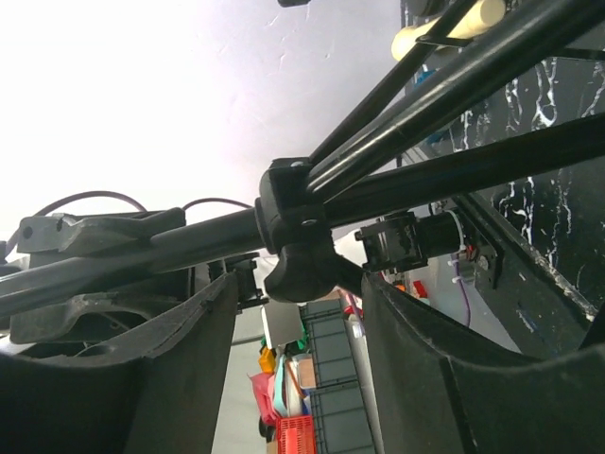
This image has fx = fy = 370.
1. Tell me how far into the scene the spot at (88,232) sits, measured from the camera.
Around 15.4 cm
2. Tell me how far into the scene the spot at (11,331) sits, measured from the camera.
Around 20.7 cm
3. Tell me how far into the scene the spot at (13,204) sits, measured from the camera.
Around 80.1 cm
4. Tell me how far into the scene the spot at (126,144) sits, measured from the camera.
Around 74.3 cm
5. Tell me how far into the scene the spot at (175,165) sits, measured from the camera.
Around 77.7 cm
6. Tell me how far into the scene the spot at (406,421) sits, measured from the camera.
Around 8.7 cm
